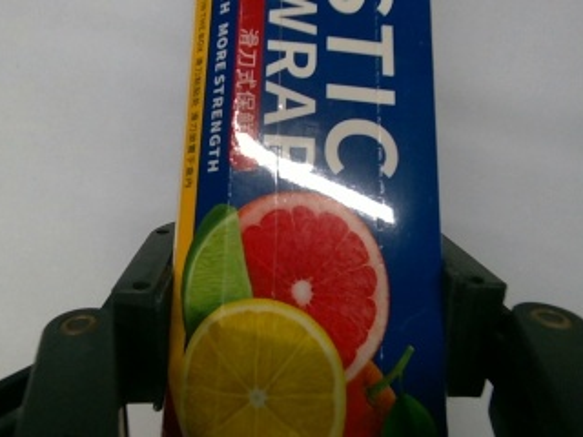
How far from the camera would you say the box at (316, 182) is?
7.6 cm or so.
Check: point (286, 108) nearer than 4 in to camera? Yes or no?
yes
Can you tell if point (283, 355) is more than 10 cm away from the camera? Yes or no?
no
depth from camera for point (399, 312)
Somewhere near 7.3 cm.
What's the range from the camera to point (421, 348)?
7.3 cm, roughly.
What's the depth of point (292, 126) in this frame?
7.7 cm or so.
